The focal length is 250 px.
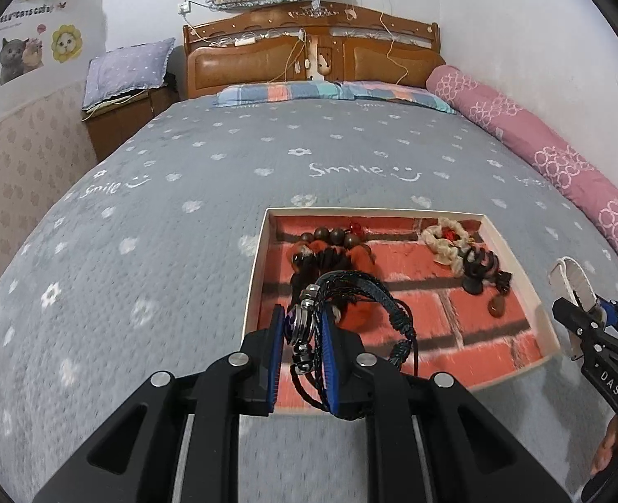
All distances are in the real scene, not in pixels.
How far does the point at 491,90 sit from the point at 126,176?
66.31 inches

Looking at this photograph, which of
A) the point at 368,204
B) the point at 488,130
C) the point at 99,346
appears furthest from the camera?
the point at 488,130

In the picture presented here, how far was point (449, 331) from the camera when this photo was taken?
0.229m

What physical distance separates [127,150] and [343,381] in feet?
3.154

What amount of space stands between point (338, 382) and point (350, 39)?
1.861 m

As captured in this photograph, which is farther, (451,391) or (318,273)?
(318,273)

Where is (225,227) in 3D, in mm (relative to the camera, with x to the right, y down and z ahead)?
(-120, -34, 353)

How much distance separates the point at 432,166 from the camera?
21.01 inches

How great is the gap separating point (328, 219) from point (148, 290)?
248 millimetres

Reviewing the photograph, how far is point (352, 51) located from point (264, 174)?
4.659 ft

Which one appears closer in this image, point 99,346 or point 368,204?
point 99,346

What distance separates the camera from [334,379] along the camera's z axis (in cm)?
7.0

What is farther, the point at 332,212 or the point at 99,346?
the point at 332,212

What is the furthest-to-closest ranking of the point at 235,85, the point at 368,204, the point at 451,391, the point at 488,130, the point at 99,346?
the point at 235,85
the point at 488,130
the point at 368,204
the point at 99,346
the point at 451,391

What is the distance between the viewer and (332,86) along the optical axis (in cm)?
110.3

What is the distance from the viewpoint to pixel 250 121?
0.787 metres

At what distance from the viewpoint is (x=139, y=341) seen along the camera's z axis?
0.697ft

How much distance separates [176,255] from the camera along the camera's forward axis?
0.308 meters

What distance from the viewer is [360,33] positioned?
121.2 centimetres

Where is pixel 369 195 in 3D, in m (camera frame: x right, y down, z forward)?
(0.104, -0.095, 0.419)

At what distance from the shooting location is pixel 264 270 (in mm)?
284

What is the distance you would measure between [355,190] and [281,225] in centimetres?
16.7

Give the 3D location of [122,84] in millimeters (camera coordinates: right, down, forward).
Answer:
(-1144, -1032, 987)
